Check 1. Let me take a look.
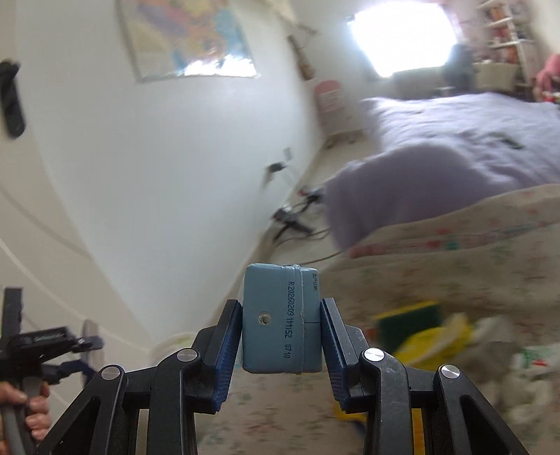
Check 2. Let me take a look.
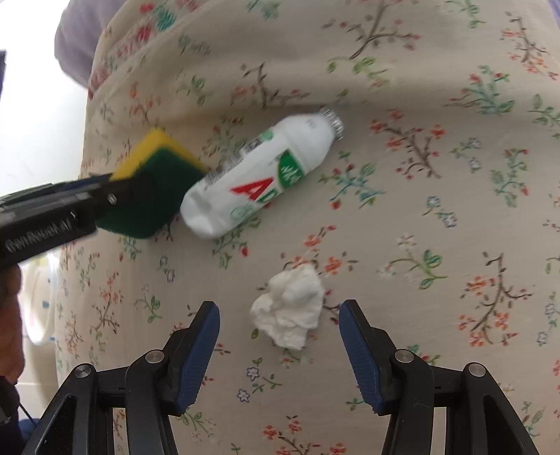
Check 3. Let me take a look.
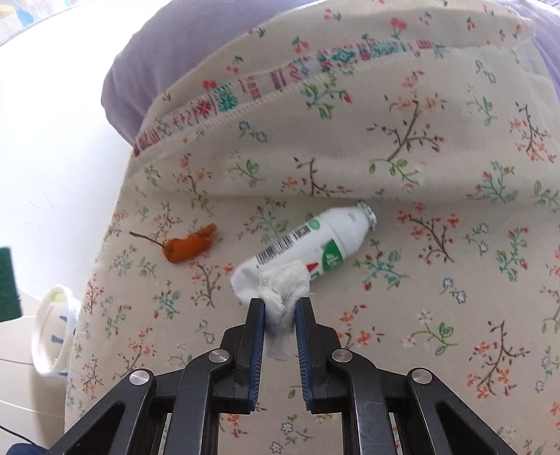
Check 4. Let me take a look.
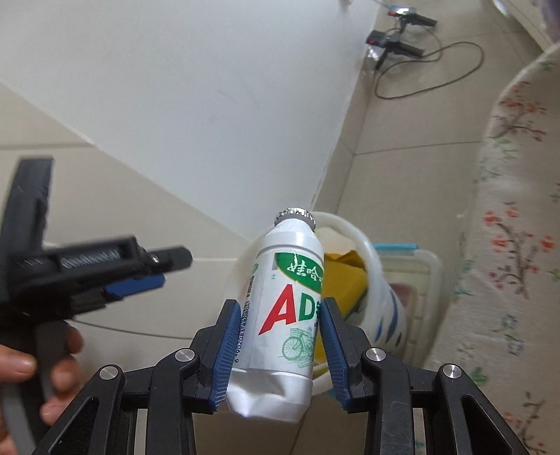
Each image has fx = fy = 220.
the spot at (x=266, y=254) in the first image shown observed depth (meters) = 1.24
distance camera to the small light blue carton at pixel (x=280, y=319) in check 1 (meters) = 0.10
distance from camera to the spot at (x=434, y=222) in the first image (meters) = 0.27
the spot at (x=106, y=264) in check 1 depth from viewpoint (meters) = 0.50
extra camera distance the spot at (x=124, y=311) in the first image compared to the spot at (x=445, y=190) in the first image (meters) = 0.18
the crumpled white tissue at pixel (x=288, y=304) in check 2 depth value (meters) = 0.13
